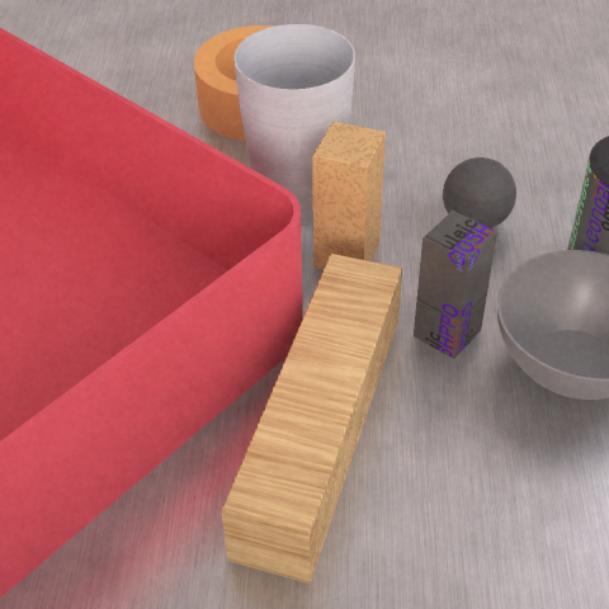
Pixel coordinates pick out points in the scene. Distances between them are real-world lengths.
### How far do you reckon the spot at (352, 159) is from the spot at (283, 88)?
~13.6 centimetres

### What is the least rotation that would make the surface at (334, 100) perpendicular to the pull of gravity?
~88 deg

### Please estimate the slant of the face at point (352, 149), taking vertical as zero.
~90 deg

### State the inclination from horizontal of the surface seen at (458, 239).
~0 deg

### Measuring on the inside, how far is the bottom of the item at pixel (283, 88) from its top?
~13.5 centimetres

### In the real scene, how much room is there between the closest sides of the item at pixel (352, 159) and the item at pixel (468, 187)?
~5.4 centimetres

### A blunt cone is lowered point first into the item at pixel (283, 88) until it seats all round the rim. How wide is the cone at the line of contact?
~8.6 centimetres

